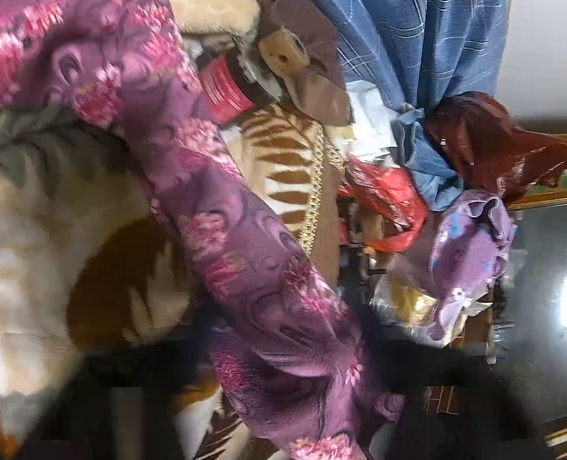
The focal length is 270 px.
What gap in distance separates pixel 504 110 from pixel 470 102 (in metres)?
0.10

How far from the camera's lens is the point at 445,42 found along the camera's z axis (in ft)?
0.86

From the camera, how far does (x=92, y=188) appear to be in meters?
0.11

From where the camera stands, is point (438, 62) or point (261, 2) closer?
point (261, 2)

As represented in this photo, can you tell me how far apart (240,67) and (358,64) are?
0.22 m

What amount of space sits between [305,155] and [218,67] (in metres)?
0.11

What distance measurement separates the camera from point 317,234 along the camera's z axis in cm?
25.8

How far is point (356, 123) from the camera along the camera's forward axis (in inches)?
11.71

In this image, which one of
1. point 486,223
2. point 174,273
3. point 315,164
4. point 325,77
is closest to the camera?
point 174,273

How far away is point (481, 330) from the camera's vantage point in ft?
2.63

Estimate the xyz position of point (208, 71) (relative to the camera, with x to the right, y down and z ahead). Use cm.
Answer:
(-5.7, -11.8, 16.8)

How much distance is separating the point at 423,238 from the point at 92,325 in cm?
47.4

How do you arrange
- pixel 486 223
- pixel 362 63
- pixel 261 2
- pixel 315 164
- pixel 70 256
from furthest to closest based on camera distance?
pixel 486 223 → pixel 362 63 → pixel 315 164 → pixel 261 2 → pixel 70 256

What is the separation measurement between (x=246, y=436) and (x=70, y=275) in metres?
0.20

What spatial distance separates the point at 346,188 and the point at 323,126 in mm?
111

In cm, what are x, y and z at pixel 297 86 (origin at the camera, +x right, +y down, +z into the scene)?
(1.2, -12.0, 20.0)

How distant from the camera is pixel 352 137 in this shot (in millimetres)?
296

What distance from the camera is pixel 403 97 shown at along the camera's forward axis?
1.324ft

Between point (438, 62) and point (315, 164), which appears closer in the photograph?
point (315, 164)

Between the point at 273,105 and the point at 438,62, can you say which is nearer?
the point at 273,105

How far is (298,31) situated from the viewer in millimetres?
165

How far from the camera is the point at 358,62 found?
0.952 feet

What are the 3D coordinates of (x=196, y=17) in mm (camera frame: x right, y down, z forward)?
(-65, -156, 142)
